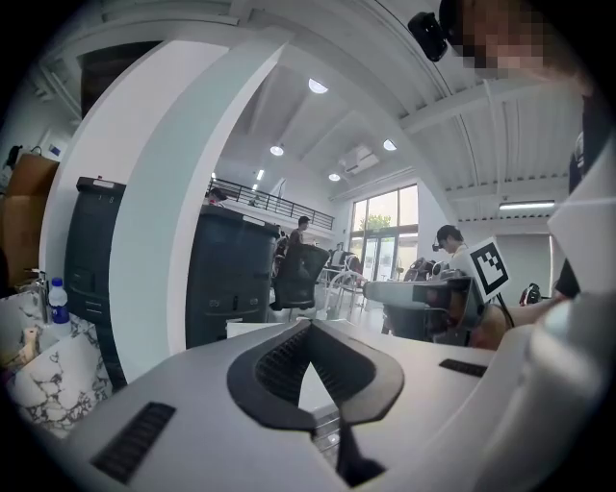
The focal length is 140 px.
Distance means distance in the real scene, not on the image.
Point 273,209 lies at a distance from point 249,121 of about 12 ft.
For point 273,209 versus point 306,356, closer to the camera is point 306,356.
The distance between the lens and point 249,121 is 14 ft.
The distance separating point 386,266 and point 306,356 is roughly 18 ft.
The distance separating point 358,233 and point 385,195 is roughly 6 ft.
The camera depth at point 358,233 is 20 ft.
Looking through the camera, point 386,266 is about 16 ft away.
